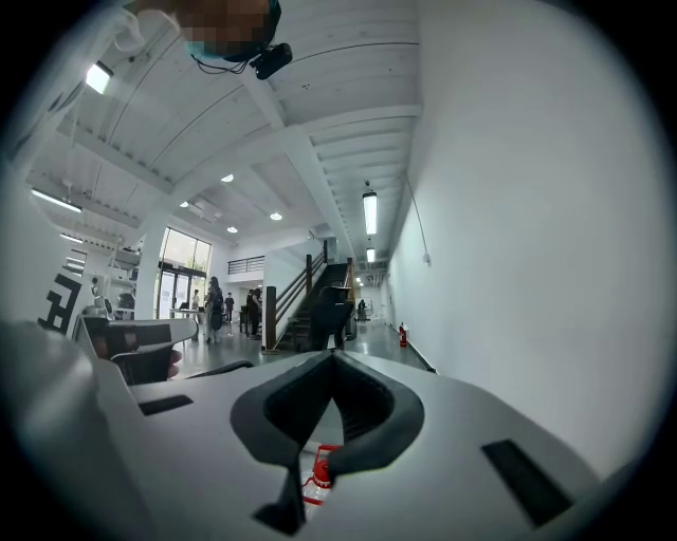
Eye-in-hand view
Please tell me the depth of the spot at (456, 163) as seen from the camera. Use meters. Approximately 0.752 meters.
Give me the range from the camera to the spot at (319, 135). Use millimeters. Approximately 1364 millimeters.
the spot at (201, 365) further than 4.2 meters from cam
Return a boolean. False
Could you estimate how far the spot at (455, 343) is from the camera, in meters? Approximately 1.043 meters.
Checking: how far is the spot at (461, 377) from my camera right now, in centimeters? Approximately 87.9 centimeters.
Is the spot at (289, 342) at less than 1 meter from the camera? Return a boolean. False
